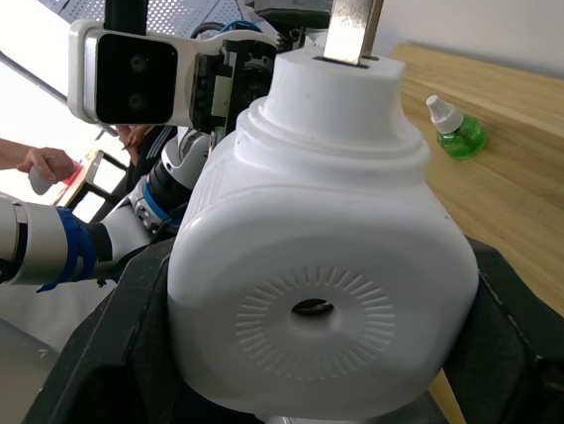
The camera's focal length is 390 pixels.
If the white ribbed cap located at x=446, y=118 were slid straight up to the top edge of the photo, would it still be in the right half?
Answer:
yes
Does the white ribbed cap located at x=446, y=118 come after or before the image centre in a right-to-left scan?
Answer:
before
